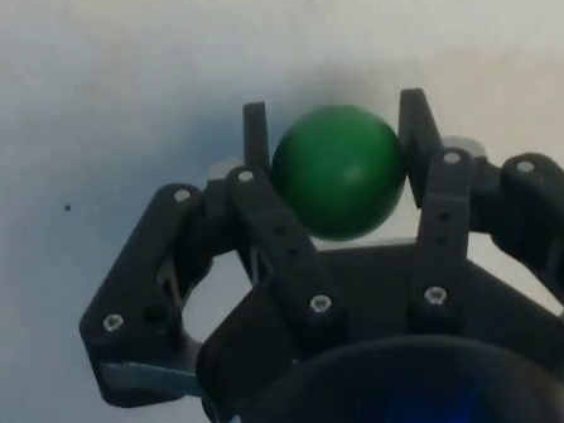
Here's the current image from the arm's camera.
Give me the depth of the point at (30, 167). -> 29.7 cm.
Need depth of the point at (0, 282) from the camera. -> 32.3 cm.
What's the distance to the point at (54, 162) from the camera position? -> 29.7 cm.
